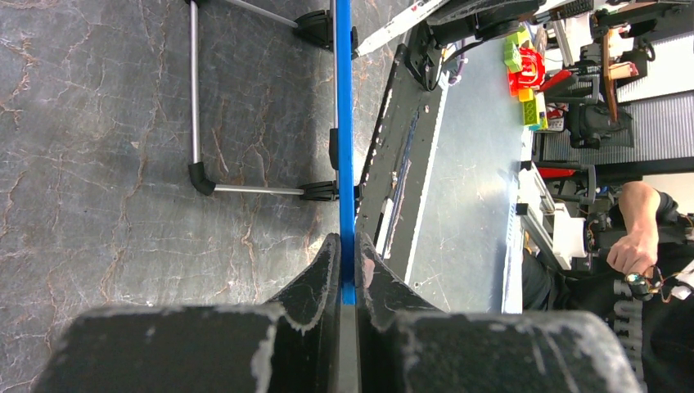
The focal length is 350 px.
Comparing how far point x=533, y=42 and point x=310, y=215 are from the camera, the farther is point x=533, y=42.
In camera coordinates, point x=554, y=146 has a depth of 142.7 in.
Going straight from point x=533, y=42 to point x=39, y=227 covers 43.3 in.
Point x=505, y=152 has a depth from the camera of 30.4 in.
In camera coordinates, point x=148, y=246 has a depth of 9.1 in.
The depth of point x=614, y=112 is 121.0 in.
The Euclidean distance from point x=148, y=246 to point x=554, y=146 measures 161.2 in.
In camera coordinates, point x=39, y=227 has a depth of 7.5 in.
